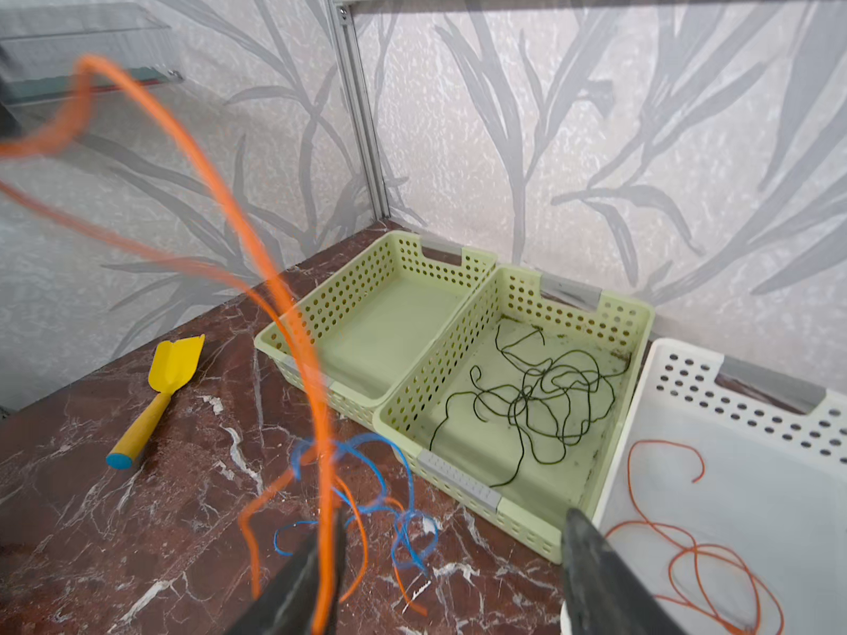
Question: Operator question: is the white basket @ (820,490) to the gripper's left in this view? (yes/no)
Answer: no

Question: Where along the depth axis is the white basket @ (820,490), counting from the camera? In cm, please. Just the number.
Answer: 34.3

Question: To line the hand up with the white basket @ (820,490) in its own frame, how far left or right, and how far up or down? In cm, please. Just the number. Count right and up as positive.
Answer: 35.4, -20.3

